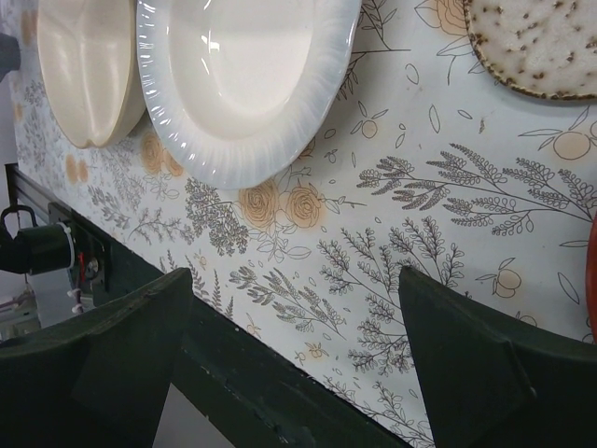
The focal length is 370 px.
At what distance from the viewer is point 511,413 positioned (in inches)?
2.74

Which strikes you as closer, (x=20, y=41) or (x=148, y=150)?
(x=148, y=150)

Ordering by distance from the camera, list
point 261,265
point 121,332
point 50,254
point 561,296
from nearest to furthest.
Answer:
point 121,332 < point 561,296 < point 261,265 < point 50,254

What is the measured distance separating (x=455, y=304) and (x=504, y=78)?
0.097 meters

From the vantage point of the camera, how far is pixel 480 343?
81mm

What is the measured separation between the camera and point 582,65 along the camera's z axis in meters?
0.129

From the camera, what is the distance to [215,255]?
30.1cm

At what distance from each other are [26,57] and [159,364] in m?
0.618

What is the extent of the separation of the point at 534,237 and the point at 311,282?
0.129 metres

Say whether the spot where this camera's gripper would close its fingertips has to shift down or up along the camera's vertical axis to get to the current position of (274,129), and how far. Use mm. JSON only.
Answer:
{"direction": "up", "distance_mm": 71}

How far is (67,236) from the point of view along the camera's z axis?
48.2 centimetres

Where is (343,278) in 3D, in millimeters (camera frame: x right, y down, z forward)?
(27, 30, 221)

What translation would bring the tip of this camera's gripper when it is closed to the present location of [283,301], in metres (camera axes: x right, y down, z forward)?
(-0.010, 0.033, 0.109)

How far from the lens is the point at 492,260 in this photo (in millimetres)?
164

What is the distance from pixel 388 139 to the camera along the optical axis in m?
0.187

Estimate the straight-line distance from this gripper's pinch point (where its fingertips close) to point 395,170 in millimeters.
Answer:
80

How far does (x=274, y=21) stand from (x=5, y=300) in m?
0.827

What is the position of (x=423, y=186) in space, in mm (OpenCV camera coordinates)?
(61, -21, 180)

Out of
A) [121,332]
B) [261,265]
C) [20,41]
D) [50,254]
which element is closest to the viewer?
[121,332]

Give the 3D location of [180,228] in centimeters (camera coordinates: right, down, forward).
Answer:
(-10.6, 0.0, 32.9)

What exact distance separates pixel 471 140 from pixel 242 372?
0.814ft

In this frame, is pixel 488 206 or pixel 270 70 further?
pixel 270 70

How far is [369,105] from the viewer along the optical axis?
0.628 ft

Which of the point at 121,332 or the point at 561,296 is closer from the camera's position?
the point at 121,332

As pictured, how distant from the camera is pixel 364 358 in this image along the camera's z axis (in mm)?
220

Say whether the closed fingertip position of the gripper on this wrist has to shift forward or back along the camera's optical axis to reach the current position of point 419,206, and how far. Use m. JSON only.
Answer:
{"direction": "forward", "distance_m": 0.034}

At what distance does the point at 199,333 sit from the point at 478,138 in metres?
0.283
